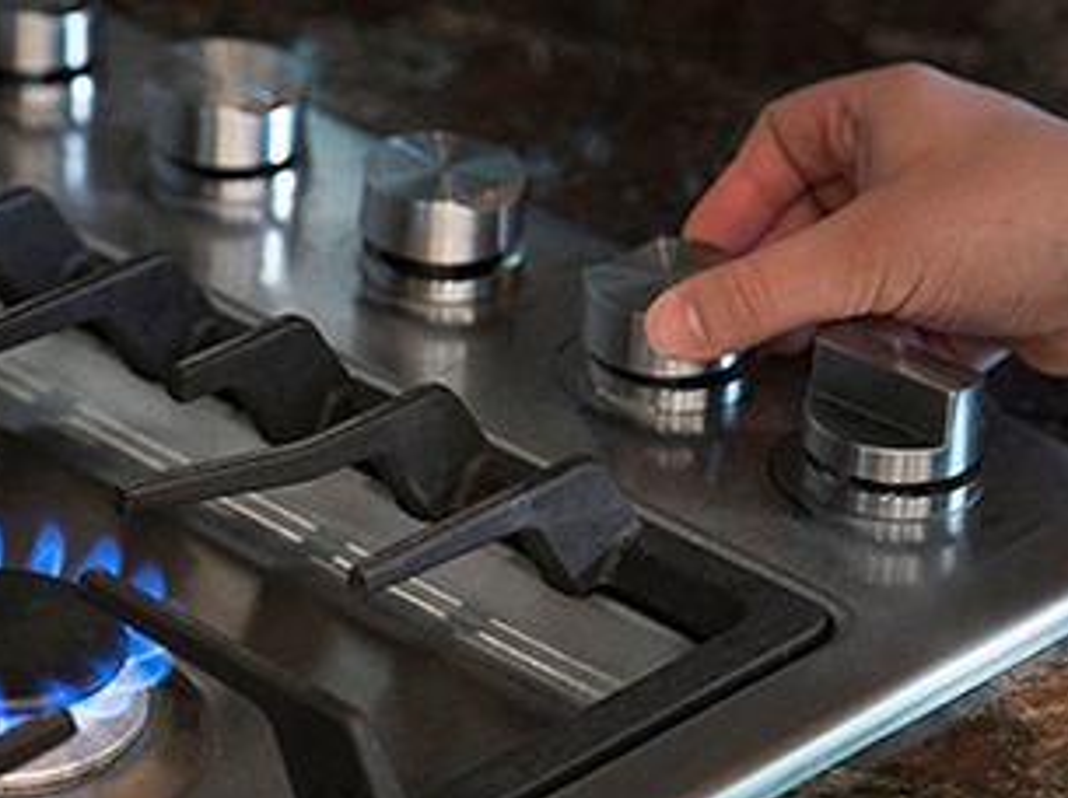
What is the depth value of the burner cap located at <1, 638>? 113.0cm
